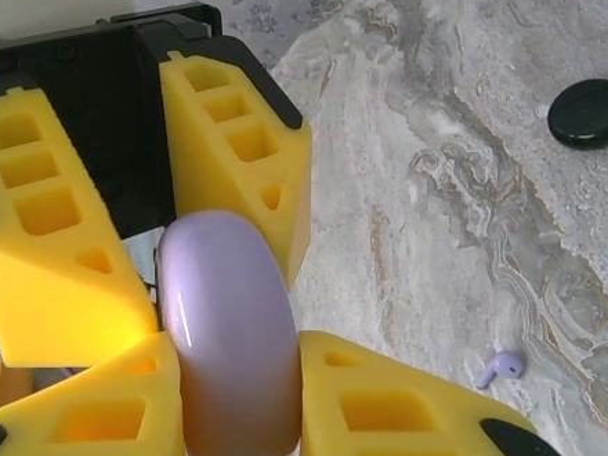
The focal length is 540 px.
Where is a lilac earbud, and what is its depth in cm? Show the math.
Location: (507, 365)
Opposite edges: (483, 373), (522, 360)
Span in the image = sqrt((522 - 483)^2 + (373 - 360)^2) = 41 px
Real span ≈ 2.5 cm
Distance from the camera = focal length * real span / span in the image = 540 * 2.5 / 41 = 32.9 cm
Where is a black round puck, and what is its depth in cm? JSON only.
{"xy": [590, 115], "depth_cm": 34.1}
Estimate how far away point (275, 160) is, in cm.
11.8
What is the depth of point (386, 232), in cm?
45.5
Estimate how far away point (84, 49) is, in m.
0.144
